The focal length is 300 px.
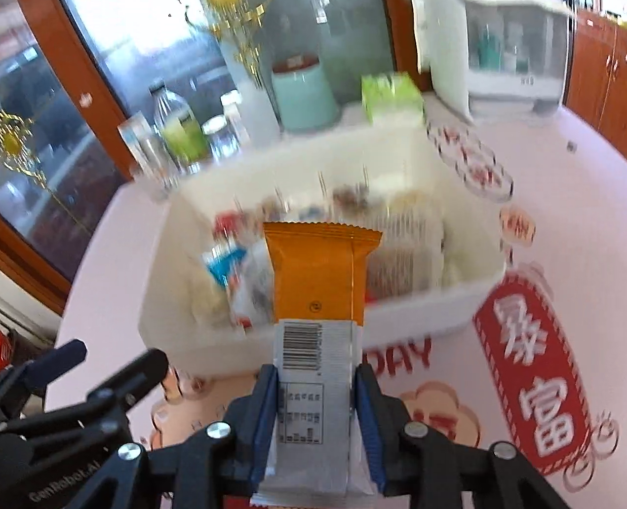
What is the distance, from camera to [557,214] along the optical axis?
0.31m

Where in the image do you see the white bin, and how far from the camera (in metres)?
(413, 310), 0.207 metres

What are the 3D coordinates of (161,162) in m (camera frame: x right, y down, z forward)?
(-0.307, -0.198, 0.542)

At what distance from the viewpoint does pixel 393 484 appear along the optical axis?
56 millimetres

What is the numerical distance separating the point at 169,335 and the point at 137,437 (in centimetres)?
14.4

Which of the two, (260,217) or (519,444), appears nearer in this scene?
(519,444)

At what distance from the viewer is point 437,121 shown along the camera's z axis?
0.49 m

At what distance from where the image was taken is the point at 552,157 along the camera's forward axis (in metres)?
0.38

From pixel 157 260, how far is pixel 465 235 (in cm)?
31.0

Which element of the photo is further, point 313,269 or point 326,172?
point 326,172

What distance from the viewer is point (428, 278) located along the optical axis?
238mm

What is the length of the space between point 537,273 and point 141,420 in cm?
48.8

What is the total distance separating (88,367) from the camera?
0.34 meters

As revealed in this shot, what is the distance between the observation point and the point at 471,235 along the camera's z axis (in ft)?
0.82

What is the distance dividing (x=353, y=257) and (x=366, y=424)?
6.8 cm

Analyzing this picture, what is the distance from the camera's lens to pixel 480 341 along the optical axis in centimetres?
24.6

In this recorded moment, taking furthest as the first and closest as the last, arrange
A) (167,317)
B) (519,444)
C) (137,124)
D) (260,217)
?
(137,124), (260,217), (167,317), (519,444)

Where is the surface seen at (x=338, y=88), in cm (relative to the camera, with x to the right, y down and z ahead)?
(5.4, -37.2, 59.8)
